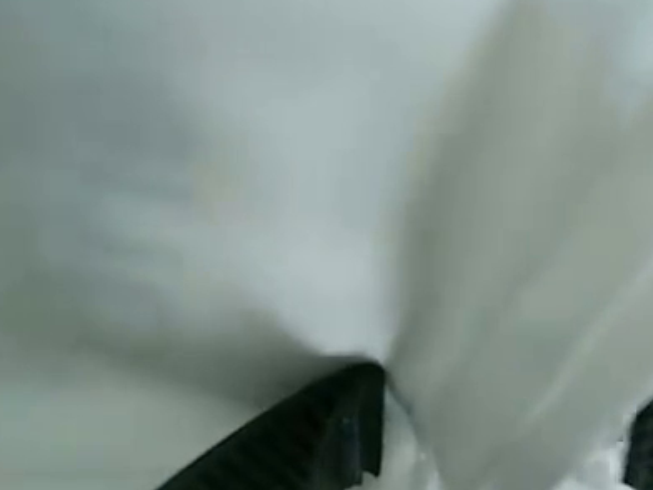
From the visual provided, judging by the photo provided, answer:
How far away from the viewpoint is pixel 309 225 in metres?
0.109

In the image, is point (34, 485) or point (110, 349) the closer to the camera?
point (110, 349)

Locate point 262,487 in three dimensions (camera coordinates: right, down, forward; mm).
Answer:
(-8, 32, 99)

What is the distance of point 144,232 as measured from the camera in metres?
0.114

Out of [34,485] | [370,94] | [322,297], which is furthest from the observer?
[34,485]

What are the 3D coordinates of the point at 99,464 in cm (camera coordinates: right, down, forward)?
(-4.3, 4.2, 14.8)

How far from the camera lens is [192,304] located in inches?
4.77

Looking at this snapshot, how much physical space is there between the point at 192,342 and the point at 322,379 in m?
0.023

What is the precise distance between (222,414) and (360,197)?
52 millimetres

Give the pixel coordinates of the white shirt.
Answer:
(578, 214)

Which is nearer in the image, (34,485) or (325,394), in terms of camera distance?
(325,394)

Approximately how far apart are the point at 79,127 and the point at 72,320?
0.036 m

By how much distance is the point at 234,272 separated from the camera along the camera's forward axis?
0.381ft

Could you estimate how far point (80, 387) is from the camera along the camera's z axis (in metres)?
0.136

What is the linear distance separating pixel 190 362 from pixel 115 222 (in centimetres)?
2.8

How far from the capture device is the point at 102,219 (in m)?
0.114

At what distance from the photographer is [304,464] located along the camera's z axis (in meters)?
0.103

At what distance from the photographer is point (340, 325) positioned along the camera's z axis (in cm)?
12.1
